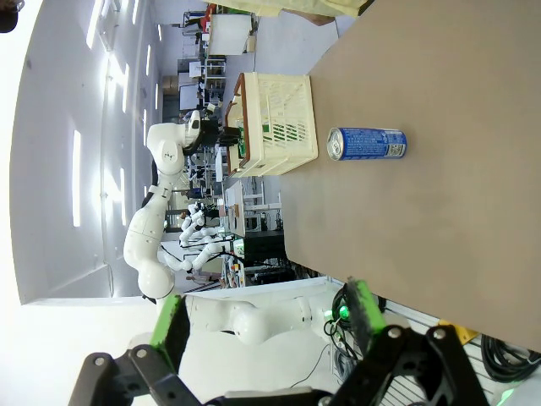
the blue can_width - 50 millimeters
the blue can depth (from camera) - 462 millimeters
